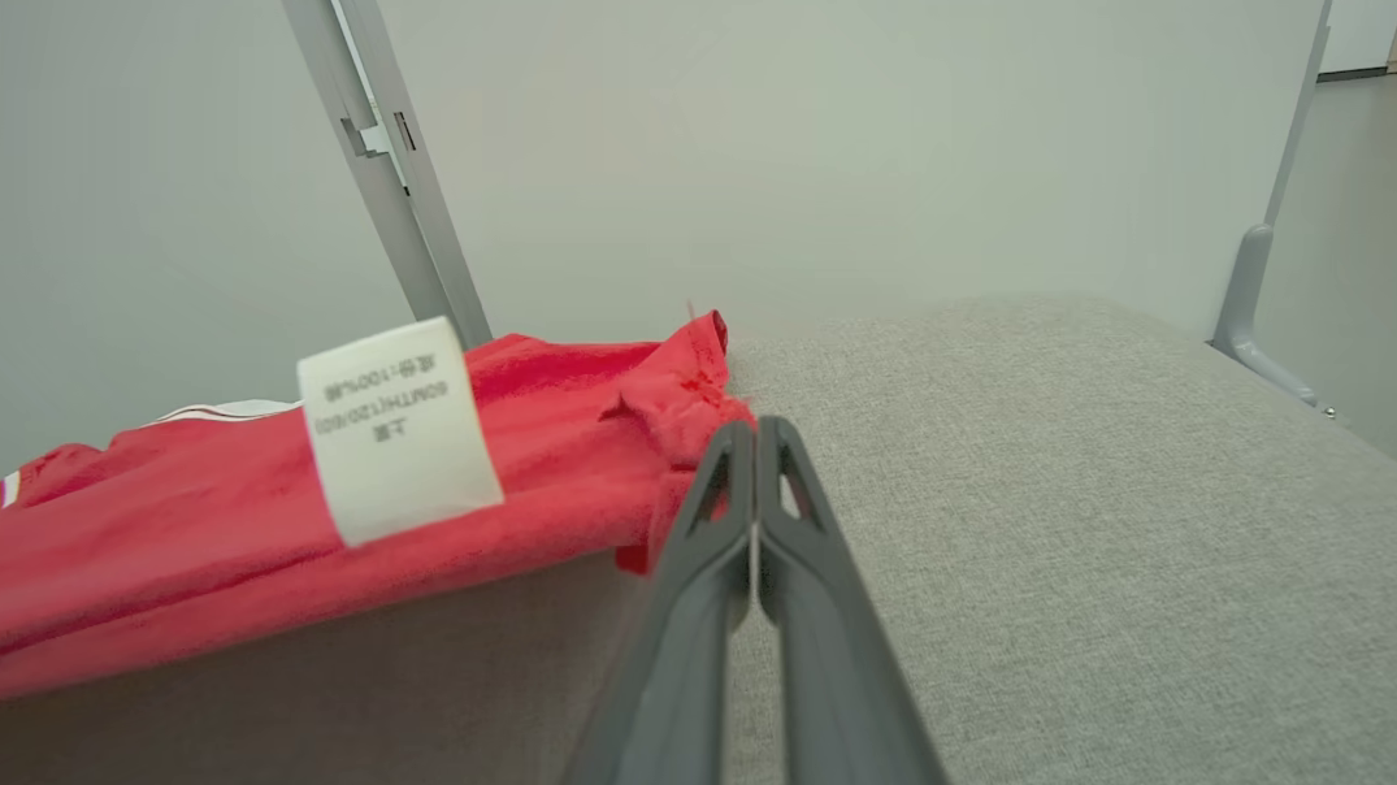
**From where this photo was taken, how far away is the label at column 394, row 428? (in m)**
Depth: 0.102 metres.

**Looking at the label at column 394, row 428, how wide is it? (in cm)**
My estimate is 2.6 centimetres.

